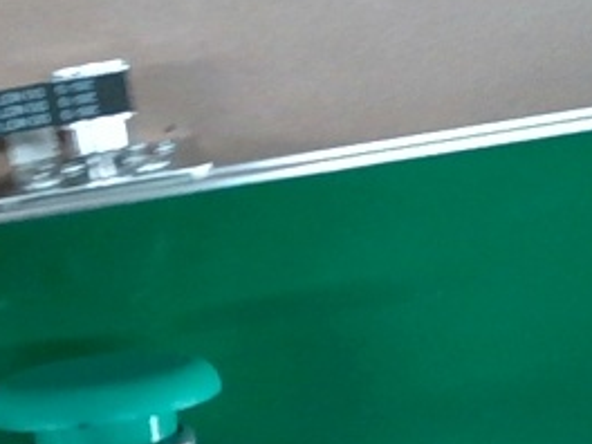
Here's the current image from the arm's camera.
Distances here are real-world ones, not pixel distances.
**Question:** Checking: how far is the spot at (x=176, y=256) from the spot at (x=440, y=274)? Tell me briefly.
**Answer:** Straight line: 0.059 meters.

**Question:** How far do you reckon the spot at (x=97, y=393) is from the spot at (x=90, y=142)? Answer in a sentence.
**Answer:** I'd say 0.088 meters.

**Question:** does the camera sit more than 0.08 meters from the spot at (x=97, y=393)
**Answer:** yes

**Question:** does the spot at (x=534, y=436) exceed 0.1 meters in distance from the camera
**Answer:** yes

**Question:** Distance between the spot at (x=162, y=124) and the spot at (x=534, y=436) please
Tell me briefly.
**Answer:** Straight line: 0.129 meters.

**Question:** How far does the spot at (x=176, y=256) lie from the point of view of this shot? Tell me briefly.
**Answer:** 0.185 meters, roughly.

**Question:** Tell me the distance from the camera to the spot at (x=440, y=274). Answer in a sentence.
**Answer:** I'd say 0.196 meters.

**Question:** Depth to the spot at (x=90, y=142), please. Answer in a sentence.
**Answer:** It's about 0.209 meters away.

